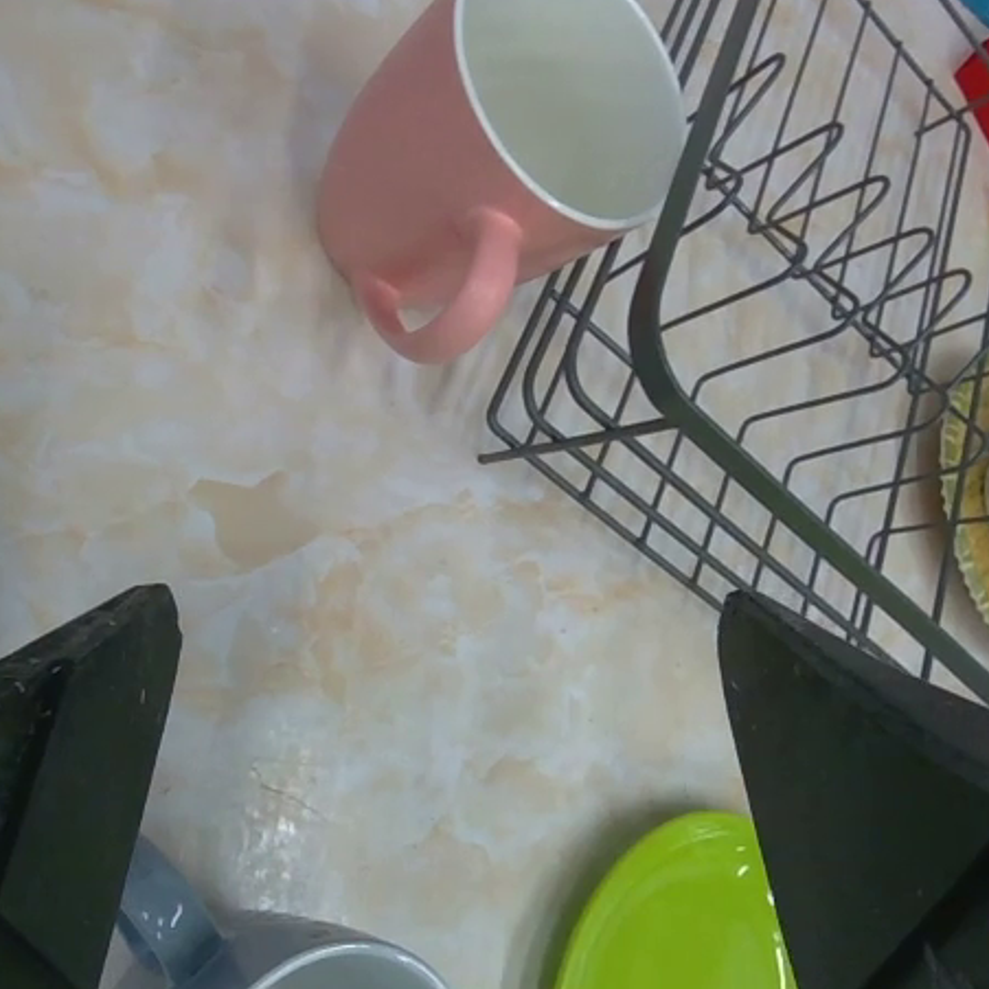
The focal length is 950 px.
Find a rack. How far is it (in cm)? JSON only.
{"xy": [744, 356], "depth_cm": 43.5}
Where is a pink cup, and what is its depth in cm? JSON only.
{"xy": [461, 198], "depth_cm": 24.9}
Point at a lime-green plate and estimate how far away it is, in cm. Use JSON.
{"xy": [674, 948], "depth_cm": 34.5}
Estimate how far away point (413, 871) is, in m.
0.30
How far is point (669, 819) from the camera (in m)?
0.36
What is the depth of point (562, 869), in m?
0.33
